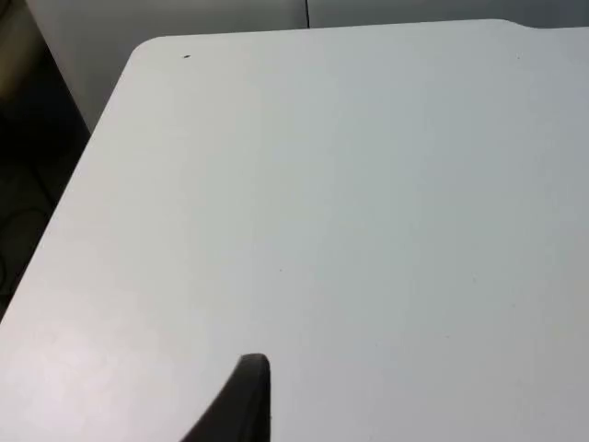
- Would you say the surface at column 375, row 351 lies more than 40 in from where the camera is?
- no
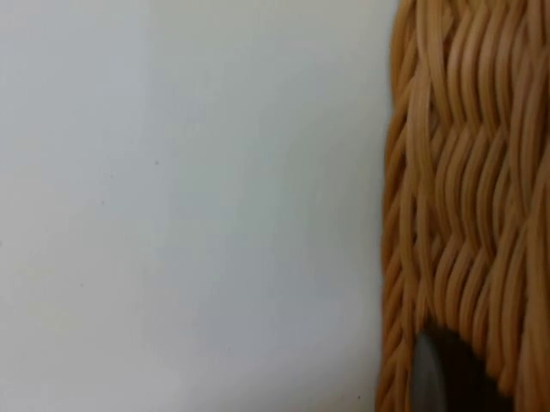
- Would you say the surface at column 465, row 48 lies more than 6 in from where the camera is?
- no
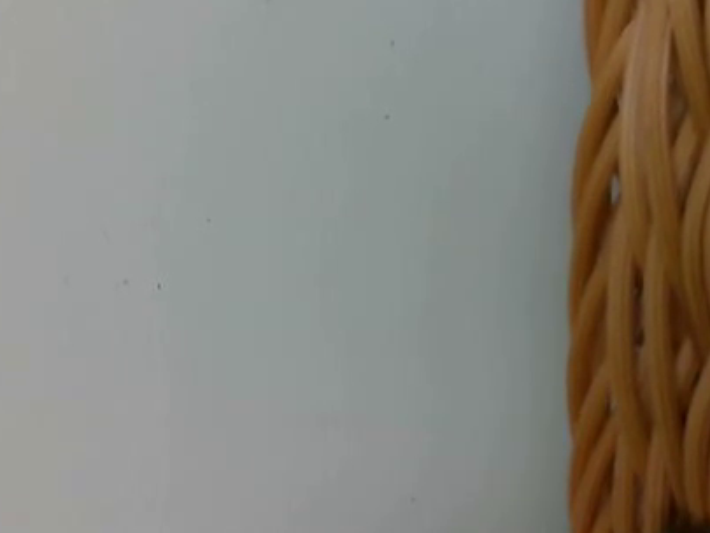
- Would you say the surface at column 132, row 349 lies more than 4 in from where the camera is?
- yes
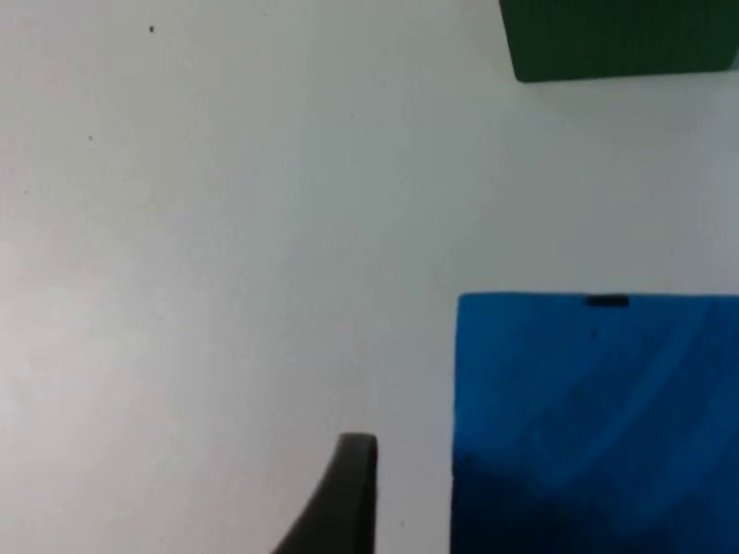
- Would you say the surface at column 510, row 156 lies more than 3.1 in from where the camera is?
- yes
